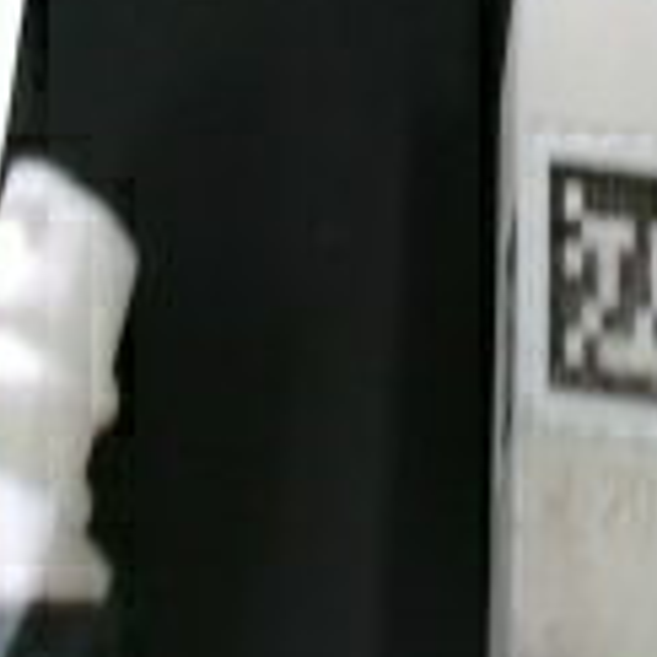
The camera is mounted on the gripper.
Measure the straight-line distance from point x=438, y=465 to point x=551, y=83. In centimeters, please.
4.2 centimeters
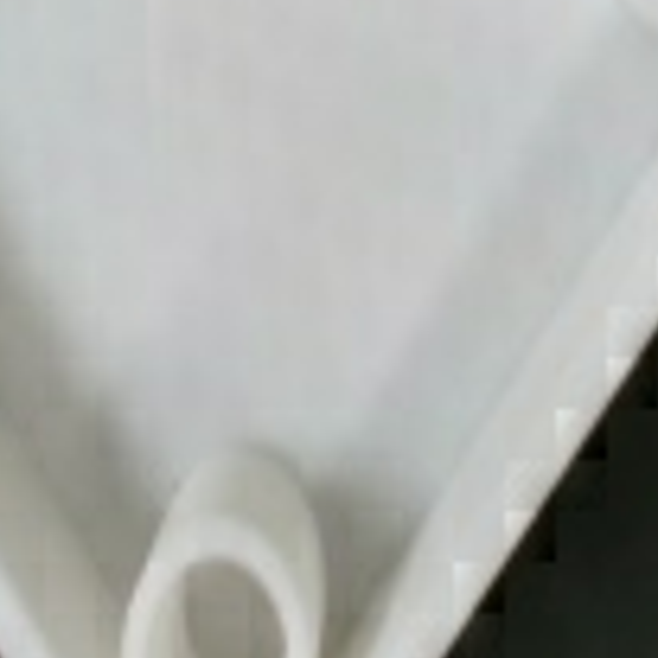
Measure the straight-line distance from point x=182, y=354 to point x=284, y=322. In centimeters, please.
2.0 centimeters
